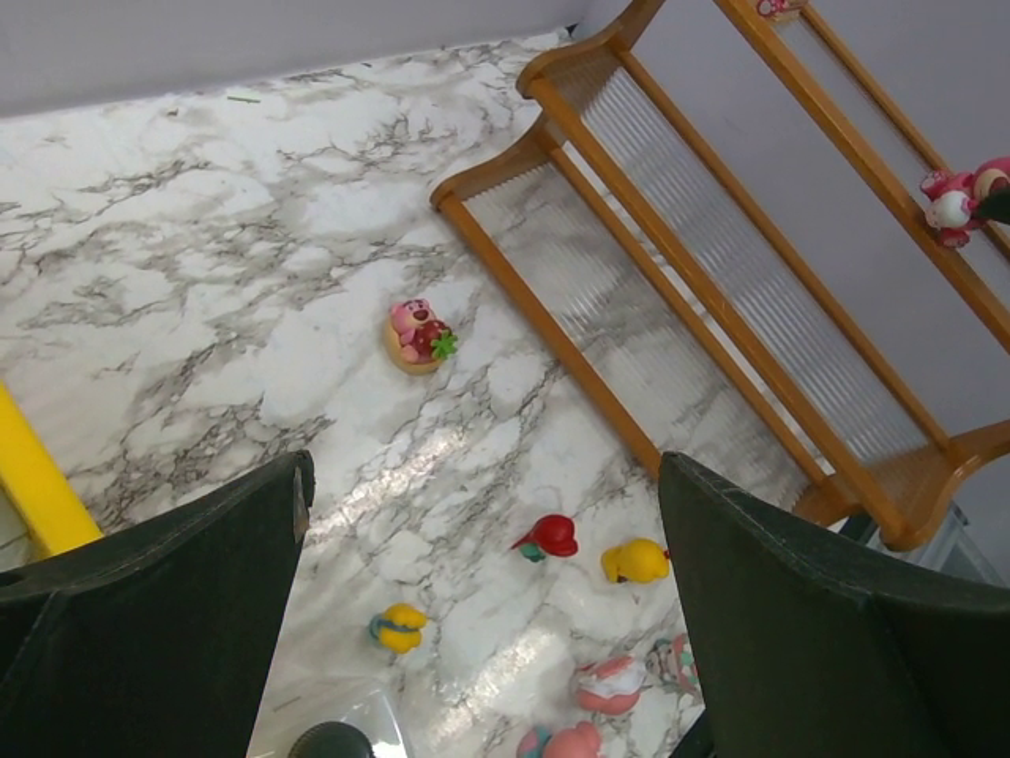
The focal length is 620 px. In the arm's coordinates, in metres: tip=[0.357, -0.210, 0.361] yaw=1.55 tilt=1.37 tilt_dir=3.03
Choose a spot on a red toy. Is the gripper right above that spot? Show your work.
Red toy: pixel (553, 536)
Spot straight below the gripper: (299, 620)
Offset right in the picture ~ 0.176 m
Offset up in the picture ~ 0.067 m
Picture right, in the arm's axes = (cos(yaw), sin(yaw)) = (cos(1.55), sin(1.55)) = (0.021, 1.000)
Picture up, in the arm's axes = (-sin(yaw), cos(yaw)) = (-1.000, 0.021)
Move = offset right * picture right + offset up * picture up = 0.176 * (0.021, 1.000) + 0.067 * (-1.000, 0.021) = (-0.063, 0.177) m
Goal = tip + move = (0.357, -0.210) + (-0.063, 0.177) = (0.294, -0.033) m
Distance to move = sqrt((-0.063)**2 + 0.177**2) = 0.188 m
Lined up (within 0.02 m)? 0.188 >= 0.02, so no
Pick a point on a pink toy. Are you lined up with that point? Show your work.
Pink toy: pixel (608, 687)
Spot straight below the gripper: (299, 620)
Offset right in the picture ~ 0.216 m
Offset up in the picture ~ -0.041 m
Picture right, in the arm's axes = (cos(yaw), sin(yaw)) = (cos(1.55), sin(1.55)) = (0.021, 1.000)
Picture up, in the arm's axes = (-sin(yaw), cos(yaw)) = (-1.000, 0.021)
Move = offset right * picture right + offset up * picture up = 0.216 * (0.021, 1.000) + (-0.041) * (-1.000, 0.021) = (0.046, 0.215) m
Goal = tip + move = (0.357, -0.210) + (0.046, 0.215) = (0.403, 0.005) m
Distance to move = sqrt(0.046**2 + 0.215**2) = 0.220 m
Lined up (within 0.02 m)? 0.220 >= 0.02, so no
